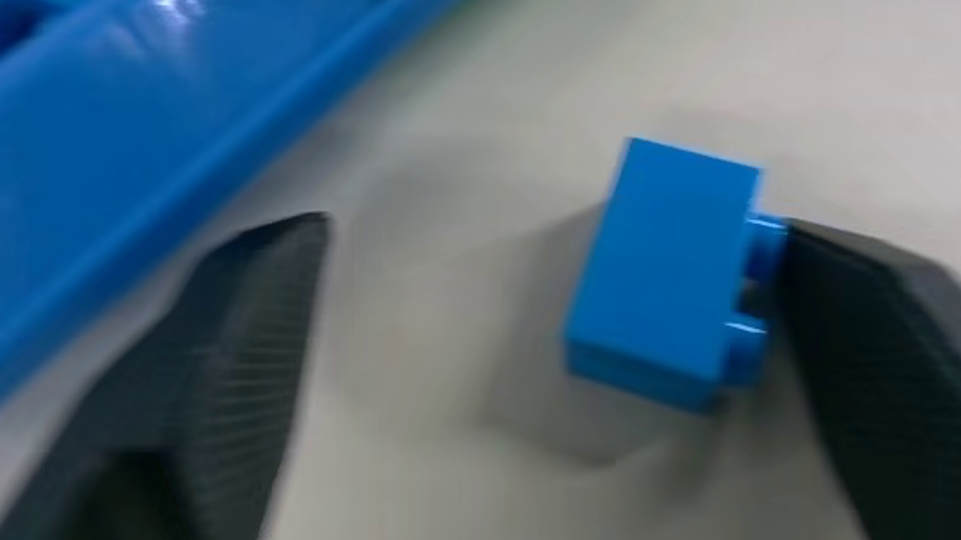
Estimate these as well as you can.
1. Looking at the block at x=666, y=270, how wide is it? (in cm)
2.0 centimeters
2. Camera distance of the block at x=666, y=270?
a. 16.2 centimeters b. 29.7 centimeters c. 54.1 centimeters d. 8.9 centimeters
d
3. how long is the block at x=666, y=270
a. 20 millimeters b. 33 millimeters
b
